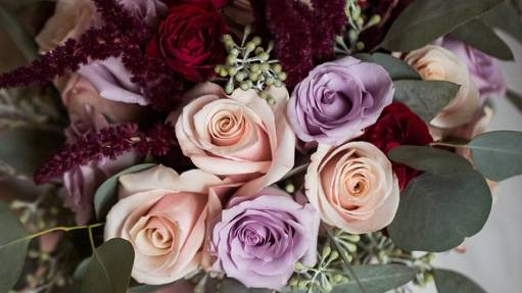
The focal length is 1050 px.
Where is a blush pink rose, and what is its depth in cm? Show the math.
Position in the image: (164, 221)
Opposite edges: (144, 283), (179, 175)
Apparent span = √((179 - 144)² + (283 - 175)²) = 114 px
Actual span ≈ 6.6 cm
Distance = focal length × actual span / apparent span = 1050 × 6.6 / 114 = 60.8 cm
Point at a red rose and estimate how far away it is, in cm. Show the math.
Position in the image: (398, 135)
Opposite edges: (392, 103), (407, 185)
Apparent span = √((407 - 392)² + (185 - 103)²) = 83 px
Actual span ≈ 4.7 cm
Distance = focal length × actual span / apparent span = 1050 × 4.7 / 83 = 59.5 cm
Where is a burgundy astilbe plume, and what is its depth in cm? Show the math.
Position in the image: (106, 148)
Opposite edges: (35, 173), (173, 130)
Apparent span = √((173 - 35)² + (173 - 130)²) = 145 px
Actual span ≈ 8.1 cm
Distance = focal length × actual span / apparent span = 1050 × 8.1 / 145 = 58.7 cm
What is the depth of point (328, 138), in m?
0.573
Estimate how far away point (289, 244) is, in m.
0.583
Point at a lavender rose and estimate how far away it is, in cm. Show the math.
Position in the image: (265, 238)
Opposite edges: (217, 257), (319, 217)
Apparent span = √((319 - 217)² + (257 - 217)²) = 110 px
Actual span ≈ 6.1 cm
Distance = focal length × actual span / apparent span = 1050 × 6.1 / 110 = 58.2 cm
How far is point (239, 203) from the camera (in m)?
0.581
